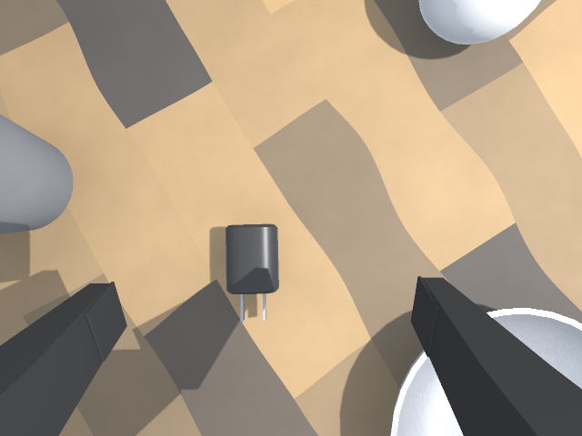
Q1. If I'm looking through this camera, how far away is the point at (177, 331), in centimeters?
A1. The camera is 20.3 centimeters from the point at (177, 331).

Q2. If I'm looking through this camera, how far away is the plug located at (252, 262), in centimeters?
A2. The camera is 18.2 centimeters from the plug located at (252, 262).

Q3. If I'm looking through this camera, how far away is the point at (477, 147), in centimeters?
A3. The camera is 21.2 centimeters from the point at (477, 147).

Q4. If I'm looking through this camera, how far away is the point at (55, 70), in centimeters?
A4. The camera is 21.3 centimeters from the point at (55, 70).

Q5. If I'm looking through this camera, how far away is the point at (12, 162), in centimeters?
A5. The camera is 15.5 centimeters from the point at (12, 162).

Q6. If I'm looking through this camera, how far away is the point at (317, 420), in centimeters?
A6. The camera is 20.1 centimeters from the point at (317, 420).

